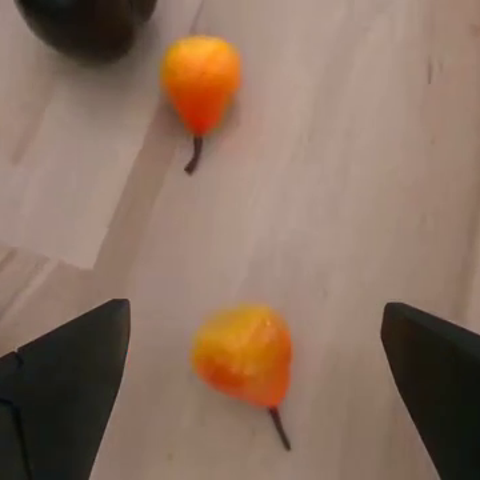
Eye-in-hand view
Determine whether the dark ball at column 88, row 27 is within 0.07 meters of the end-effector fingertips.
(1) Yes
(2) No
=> (2)
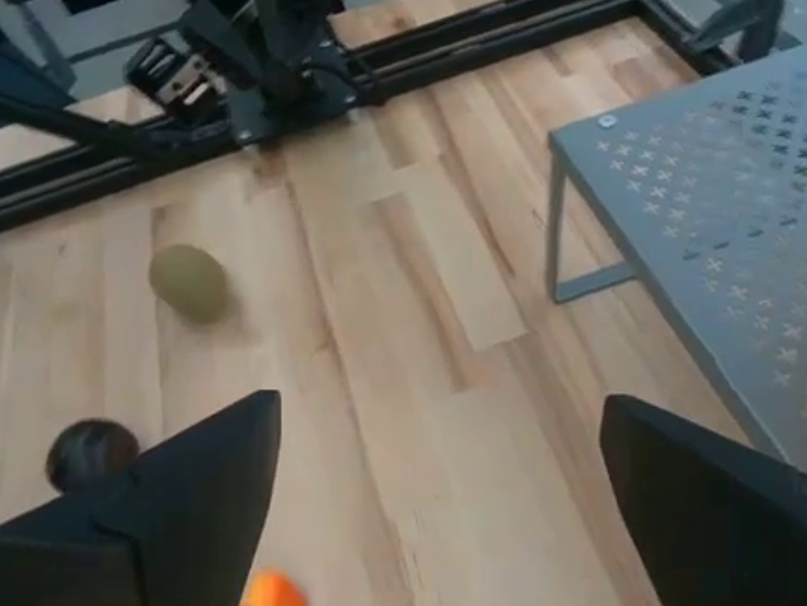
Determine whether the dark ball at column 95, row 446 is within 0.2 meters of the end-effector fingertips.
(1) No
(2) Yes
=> (1)
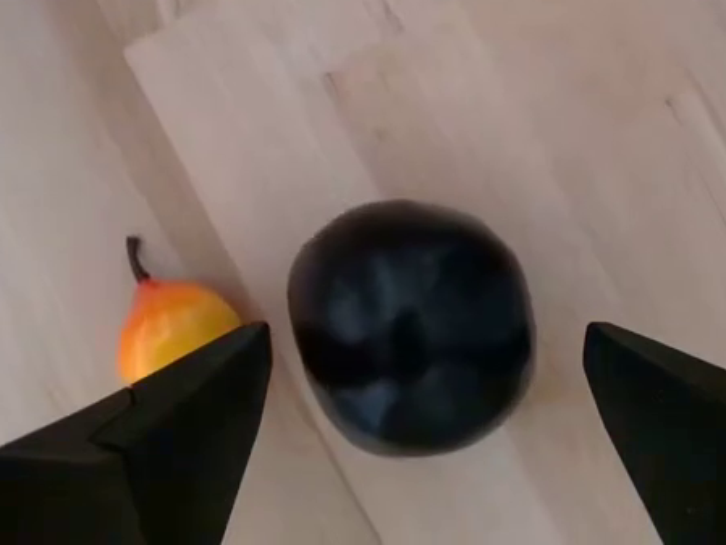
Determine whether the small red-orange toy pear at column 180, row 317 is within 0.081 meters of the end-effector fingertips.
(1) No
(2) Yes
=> (2)
